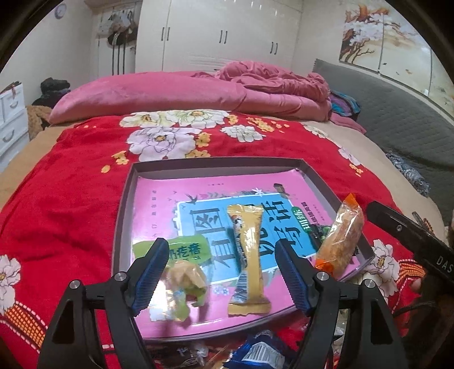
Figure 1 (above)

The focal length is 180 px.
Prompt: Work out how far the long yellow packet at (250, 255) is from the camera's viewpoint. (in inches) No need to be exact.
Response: 6

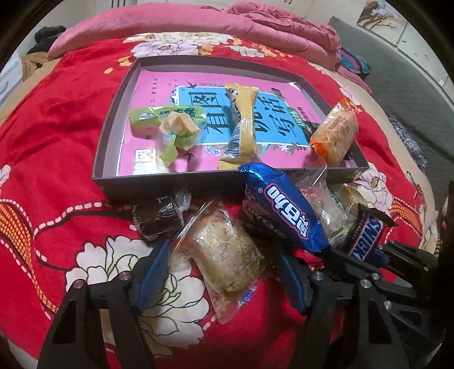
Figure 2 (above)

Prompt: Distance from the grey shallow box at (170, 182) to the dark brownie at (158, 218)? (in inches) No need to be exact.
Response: 1

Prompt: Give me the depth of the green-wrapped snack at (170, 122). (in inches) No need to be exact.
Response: 5

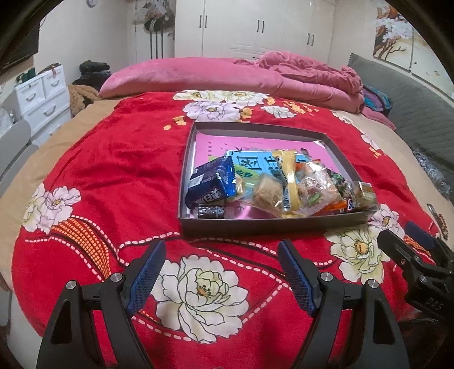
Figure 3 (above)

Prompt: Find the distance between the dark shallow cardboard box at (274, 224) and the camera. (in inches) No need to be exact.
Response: 7

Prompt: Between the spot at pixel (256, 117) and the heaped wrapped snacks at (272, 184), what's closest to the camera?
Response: heaped wrapped snacks at (272, 184)

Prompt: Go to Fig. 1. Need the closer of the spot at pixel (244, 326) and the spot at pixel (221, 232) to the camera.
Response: spot at pixel (244, 326)

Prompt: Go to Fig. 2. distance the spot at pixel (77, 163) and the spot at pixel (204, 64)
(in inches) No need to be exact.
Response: 9

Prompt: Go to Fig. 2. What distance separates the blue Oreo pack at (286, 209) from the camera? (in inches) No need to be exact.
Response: 3

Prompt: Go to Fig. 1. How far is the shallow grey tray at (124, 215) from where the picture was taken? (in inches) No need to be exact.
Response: 7

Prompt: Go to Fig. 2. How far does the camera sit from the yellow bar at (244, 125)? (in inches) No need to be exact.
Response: 6

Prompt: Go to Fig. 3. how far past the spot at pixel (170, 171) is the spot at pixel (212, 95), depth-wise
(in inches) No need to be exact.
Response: 10

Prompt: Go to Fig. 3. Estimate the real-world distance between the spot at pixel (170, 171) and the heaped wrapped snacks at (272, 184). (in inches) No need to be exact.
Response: 6

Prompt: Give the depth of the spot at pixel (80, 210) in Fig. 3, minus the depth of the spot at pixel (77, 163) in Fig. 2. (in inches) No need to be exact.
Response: 3

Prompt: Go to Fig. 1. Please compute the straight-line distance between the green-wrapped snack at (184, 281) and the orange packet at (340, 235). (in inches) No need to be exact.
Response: 7

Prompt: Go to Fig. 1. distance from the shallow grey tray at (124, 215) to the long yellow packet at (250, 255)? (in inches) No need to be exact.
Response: 6

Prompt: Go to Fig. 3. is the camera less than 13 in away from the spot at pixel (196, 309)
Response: yes

